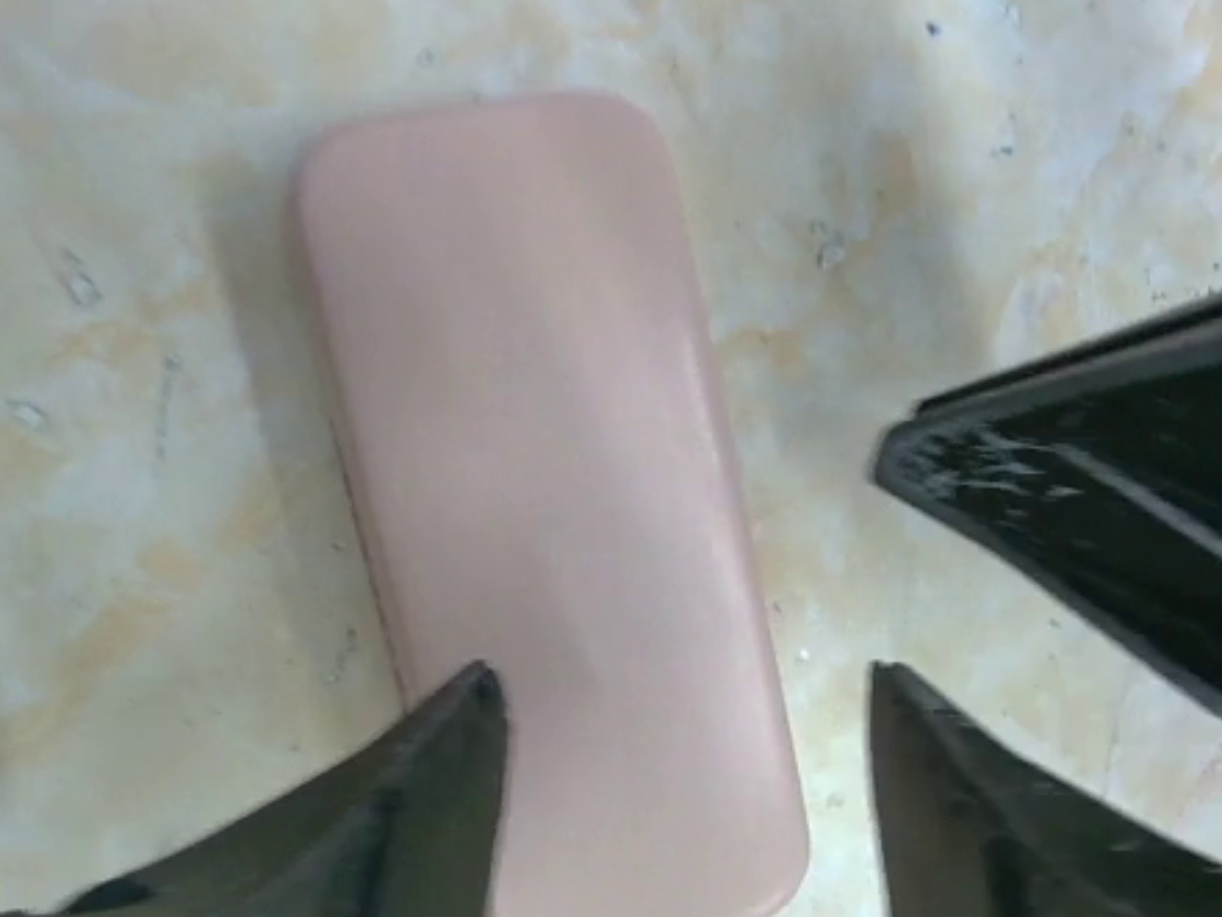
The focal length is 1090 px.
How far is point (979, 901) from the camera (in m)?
0.092
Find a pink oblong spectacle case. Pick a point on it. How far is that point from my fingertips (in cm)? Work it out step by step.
Where the fingertips would meet: pixel (689, 692), depth: about 14.9 cm
Pink oblong spectacle case: pixel (536, 428), depth: about 19.3 cm
Ahead = object depth - fingertip depth = 19.3 - 14.9 = 4.4 cm
Right of the fingertips: about -2.7 cm
Down from the fingertips: about -4.1 cm
Total distance = sqrt(ahead^2 + right^2 + down^2) = sqrt(4.4^2 + (-2.7)^2 + (-4.1)^2) = 6.6 cm
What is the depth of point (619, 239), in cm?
19.7
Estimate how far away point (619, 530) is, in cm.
19.9
